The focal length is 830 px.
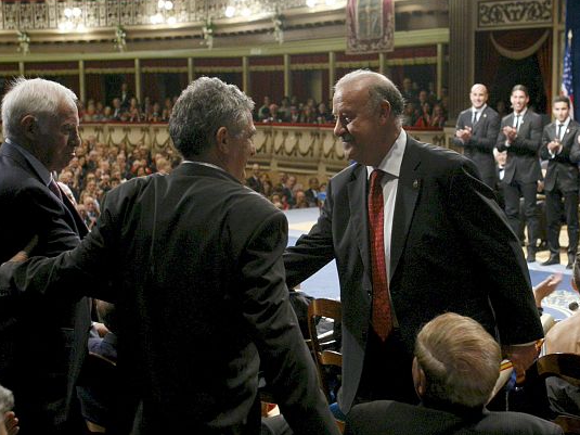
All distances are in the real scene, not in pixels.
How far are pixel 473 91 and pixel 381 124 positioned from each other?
5.84 m

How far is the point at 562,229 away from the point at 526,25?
3077mm

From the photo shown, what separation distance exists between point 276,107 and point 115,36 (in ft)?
17.9

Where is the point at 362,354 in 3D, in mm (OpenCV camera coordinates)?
(233, 439, 2659)

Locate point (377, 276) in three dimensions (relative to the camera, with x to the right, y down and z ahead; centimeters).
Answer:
(28, 19, 267)

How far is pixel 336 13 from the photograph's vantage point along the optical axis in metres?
16.2

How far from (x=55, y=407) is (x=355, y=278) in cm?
100

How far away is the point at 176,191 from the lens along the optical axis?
6.65 ft

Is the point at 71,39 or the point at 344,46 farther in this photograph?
the point at 71,39

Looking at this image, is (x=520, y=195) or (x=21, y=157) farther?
(x=520, y=195)

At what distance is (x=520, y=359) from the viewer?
2.59 metres

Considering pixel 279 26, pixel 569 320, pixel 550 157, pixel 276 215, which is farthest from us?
pixel 279 26

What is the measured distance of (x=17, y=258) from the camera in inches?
85.6

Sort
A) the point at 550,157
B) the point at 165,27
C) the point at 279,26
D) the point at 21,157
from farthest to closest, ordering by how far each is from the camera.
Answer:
the point at 165,27 → the point at 279,26 → the point at 550,157 → the point at 21,157

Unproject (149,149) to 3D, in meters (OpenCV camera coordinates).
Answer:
(-3.61, -1.75, 21.62)

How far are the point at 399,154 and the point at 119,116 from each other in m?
21.0

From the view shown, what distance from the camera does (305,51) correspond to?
62.5 feet

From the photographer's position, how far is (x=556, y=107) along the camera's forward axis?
795 centimetres

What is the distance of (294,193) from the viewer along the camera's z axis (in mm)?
15319

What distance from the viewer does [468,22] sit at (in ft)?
41.3

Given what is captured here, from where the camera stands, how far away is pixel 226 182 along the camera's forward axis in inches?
80.0

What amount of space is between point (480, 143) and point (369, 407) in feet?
22.1

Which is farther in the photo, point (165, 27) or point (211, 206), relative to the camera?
point (165, 27)
